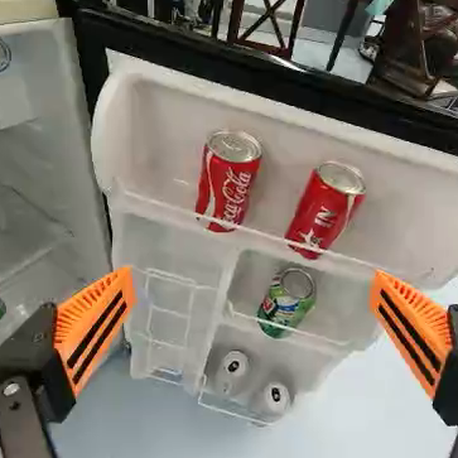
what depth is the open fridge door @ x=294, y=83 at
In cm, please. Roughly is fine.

~28 cm

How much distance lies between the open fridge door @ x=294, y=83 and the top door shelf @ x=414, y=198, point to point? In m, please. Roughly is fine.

~0.18 m

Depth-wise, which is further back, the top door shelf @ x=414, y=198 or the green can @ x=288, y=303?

the green can

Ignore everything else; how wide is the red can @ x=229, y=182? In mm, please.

~52 mm

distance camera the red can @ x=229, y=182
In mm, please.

~291 mm

